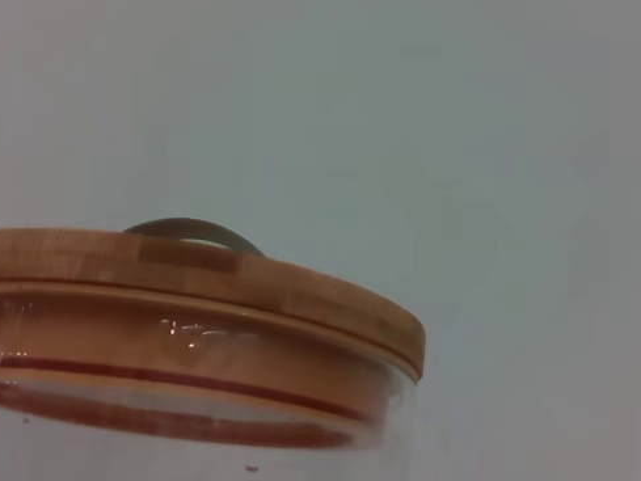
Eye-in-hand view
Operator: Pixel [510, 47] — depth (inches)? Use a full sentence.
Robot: The z-distance from the camera to pixel [510, 47] is 14.3 inches.
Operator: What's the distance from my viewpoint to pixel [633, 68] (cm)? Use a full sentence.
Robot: Pixel [633, 68] is at a depth of 35.0 centimetres.
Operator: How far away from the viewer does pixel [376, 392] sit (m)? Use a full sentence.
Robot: The depth of pixel [376, 392] is 0.226 metres.
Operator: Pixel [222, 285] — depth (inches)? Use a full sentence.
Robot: Along the camera's viewing axis, pixel [222, 285] is 7.3 inches out.
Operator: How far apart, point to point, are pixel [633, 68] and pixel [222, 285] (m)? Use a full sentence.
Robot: The vector from pixel [633, 68] to pixel [222, 285] has a length of 0.248 metres.
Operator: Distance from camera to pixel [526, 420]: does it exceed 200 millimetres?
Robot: yes
